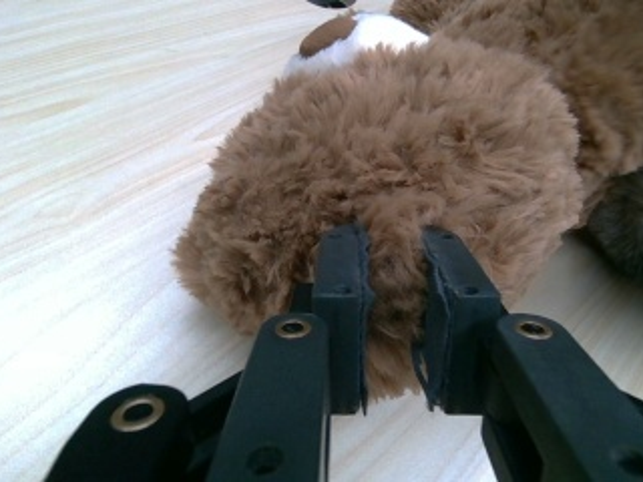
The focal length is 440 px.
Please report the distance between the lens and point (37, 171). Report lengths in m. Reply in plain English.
0.219 meters.

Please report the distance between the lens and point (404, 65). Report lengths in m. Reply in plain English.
0.128 meters.

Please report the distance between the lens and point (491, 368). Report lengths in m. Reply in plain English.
0.075 meters.

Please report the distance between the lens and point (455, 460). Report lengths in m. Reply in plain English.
0.179 meters.

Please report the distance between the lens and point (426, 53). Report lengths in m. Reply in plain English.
0.131 meters.

